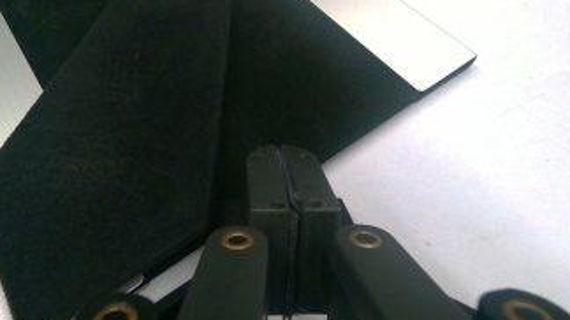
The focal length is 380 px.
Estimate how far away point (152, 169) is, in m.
0.10
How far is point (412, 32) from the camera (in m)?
0.14
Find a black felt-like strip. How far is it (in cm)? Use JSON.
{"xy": [92, 190], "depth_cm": 9.5}
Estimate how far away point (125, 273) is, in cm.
8.5
